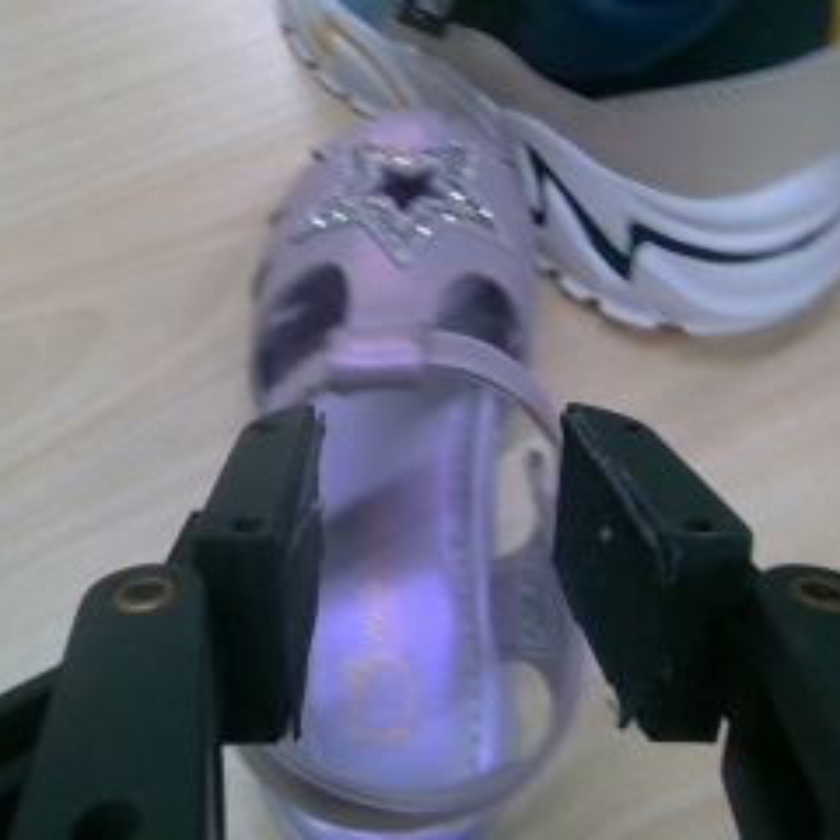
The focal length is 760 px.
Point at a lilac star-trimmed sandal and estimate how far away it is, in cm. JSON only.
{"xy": [397, 288], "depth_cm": 16.2}
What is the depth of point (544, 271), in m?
0.214
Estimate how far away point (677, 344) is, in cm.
20.6
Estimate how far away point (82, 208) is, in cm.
22.7
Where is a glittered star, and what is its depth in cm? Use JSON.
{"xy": [407, 194], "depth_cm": 17.6}
